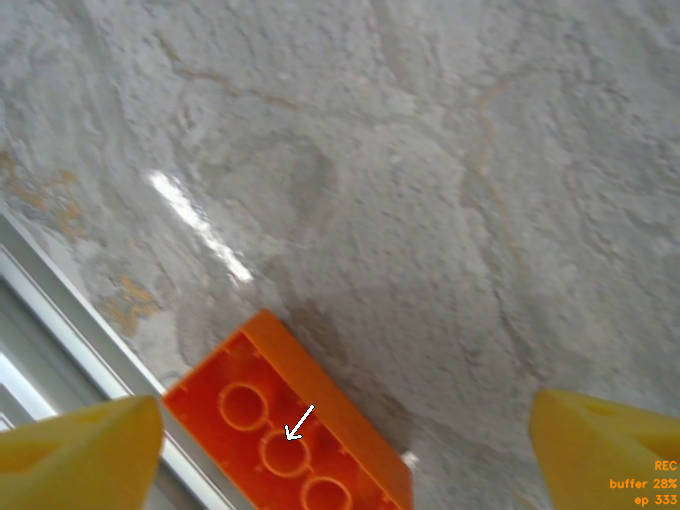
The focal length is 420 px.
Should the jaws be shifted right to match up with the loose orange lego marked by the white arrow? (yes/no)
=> No
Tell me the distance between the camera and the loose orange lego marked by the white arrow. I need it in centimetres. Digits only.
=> 11.2
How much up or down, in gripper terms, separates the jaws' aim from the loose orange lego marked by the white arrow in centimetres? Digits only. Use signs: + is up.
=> -2.1
